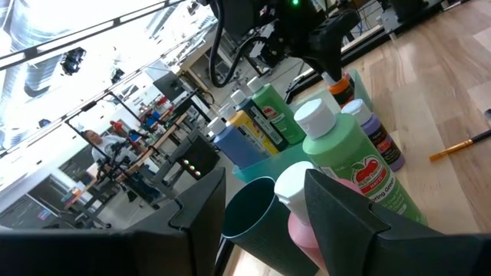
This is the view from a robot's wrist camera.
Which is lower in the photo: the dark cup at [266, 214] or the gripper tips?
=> The dark cup at [266, 214].
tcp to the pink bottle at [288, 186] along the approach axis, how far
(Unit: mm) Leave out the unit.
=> 19
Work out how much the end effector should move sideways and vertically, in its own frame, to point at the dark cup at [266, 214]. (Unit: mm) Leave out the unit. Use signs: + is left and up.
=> -7, -88
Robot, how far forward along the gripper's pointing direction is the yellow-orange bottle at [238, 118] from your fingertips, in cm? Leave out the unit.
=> 36.9
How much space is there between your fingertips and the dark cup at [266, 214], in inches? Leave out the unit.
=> 5.2
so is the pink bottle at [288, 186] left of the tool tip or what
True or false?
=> False.
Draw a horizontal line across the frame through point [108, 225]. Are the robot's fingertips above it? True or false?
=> True.
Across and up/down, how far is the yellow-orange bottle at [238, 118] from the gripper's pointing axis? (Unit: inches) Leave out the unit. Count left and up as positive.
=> 1.1, -2.7
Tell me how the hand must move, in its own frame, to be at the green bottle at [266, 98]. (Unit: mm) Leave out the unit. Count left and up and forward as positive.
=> -27, -35, 401
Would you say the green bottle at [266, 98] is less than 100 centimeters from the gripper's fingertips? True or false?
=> True.
